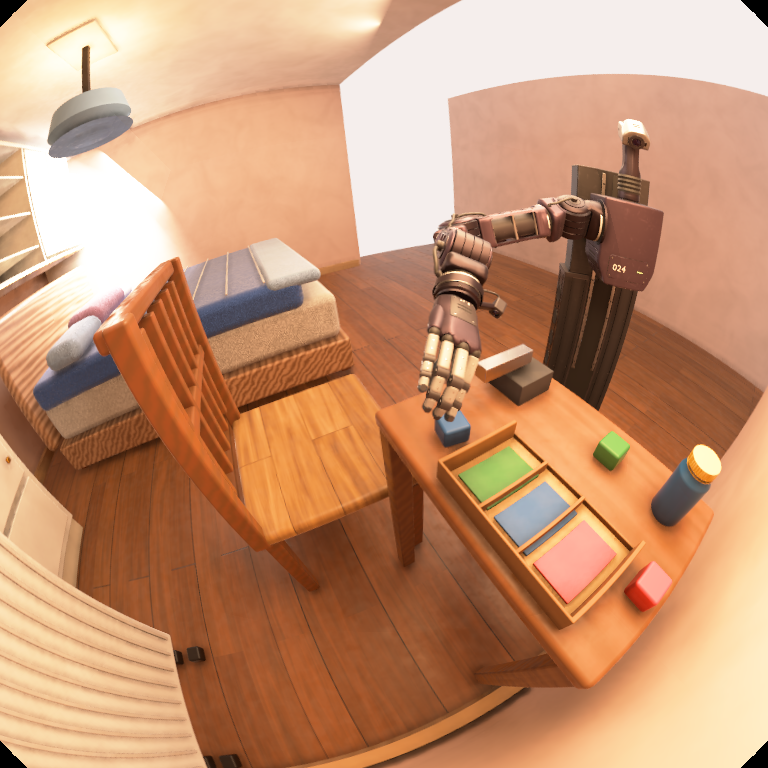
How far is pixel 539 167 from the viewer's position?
9.708 feet

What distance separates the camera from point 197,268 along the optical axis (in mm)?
2437

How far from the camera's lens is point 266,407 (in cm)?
111.7

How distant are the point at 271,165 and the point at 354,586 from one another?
161.59 inches

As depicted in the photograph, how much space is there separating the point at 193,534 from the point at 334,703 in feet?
3.186

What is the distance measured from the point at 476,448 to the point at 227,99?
4.290m

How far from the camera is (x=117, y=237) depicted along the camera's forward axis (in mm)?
2519

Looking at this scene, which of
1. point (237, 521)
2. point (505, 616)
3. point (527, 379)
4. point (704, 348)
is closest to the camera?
point (527, 379)

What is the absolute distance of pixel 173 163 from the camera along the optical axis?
2.422m

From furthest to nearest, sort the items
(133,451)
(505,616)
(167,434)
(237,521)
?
(133,451) > (505,616) > (237,521) > (167,434)

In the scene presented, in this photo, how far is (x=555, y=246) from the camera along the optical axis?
131.16 inches

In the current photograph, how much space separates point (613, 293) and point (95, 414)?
8.671 feet

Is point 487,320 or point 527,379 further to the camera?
point 487,320

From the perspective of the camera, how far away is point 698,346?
2003 mm

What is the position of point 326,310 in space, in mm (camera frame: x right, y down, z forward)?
(-343, -438, 1828)

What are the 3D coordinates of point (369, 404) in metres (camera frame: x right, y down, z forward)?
(-0.050, 0.070, 1.082)

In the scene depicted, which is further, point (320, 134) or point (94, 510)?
point (320, 134)

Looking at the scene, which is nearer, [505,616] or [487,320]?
[505,616]

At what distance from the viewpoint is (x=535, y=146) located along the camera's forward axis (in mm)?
2833

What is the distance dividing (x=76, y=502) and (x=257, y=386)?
5.126ft

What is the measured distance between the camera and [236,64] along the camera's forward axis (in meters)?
1.509

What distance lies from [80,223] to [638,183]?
4.117 metres

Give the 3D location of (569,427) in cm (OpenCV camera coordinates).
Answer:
(35.3, 8.3, 52.7)
